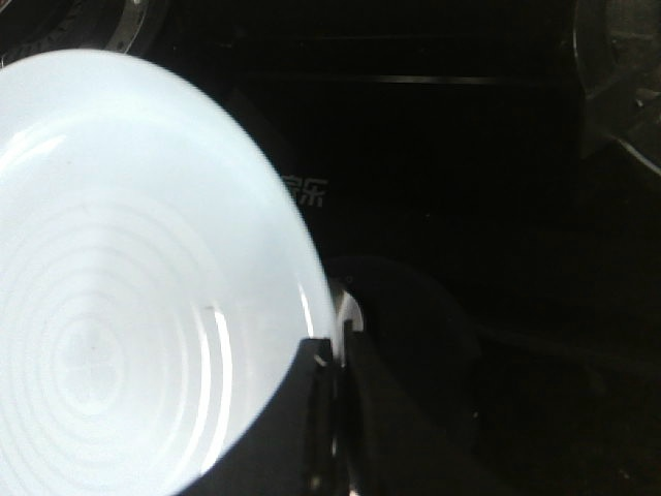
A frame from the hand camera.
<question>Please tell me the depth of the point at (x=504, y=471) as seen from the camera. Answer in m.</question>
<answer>The depth is 0.200 m.</answer>
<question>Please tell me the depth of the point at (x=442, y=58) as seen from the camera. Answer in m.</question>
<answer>The depth is 0.255 m.</answer>
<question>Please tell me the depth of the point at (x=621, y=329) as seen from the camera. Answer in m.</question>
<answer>The depth is 0.197 m.</answer>
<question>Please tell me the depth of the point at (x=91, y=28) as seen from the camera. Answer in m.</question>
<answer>The depth is 0.340 m.</answer>
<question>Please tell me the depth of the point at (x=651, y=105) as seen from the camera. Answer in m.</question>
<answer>The depth is 0.202 m.</answer>
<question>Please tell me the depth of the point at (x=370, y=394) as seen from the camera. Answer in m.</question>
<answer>The depth is 0.085 m.</answer>
